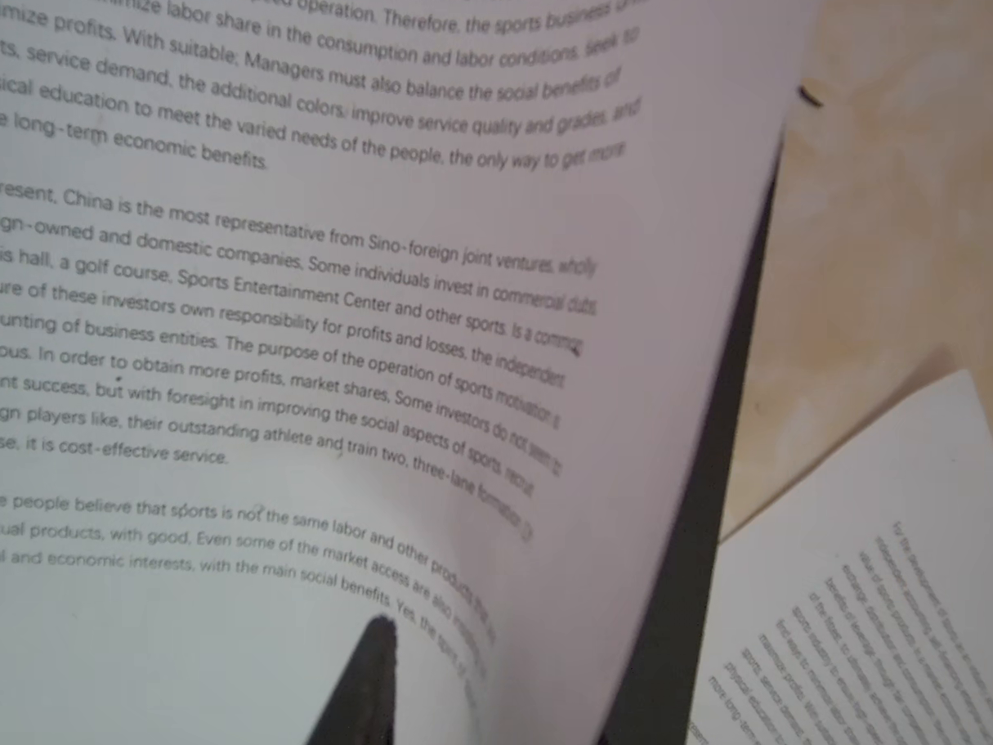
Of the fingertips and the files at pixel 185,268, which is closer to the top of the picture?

The files at pixel 185,268

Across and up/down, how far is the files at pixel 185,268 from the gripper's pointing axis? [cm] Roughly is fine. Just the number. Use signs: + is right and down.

-6, -5

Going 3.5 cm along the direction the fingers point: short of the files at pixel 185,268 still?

Yes

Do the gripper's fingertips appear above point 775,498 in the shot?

No

